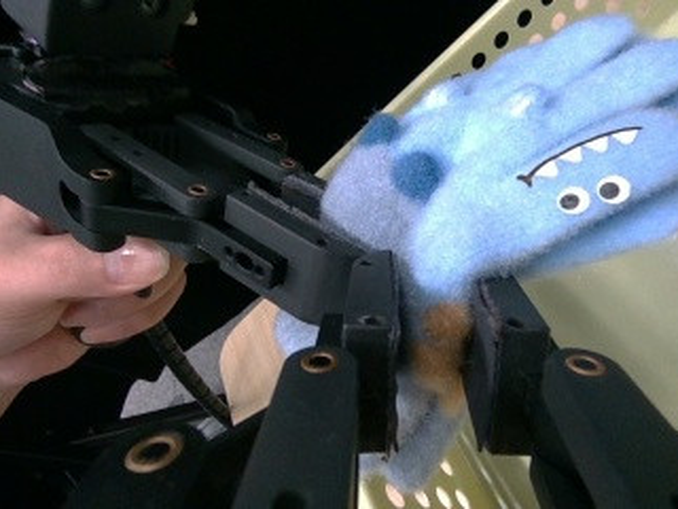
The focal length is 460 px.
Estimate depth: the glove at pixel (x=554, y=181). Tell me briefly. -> Looks like 7.9 cm.
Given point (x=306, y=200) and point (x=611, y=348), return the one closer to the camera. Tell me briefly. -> Point (x=306, y=200) sits closer.
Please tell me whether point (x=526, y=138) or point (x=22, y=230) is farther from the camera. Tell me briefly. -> Point (x=22, y=230) is further.
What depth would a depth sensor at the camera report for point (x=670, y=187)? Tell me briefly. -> Approximately 7.5 cm.
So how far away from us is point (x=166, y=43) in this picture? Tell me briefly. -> It's roughly 18.0 cm from the lens.
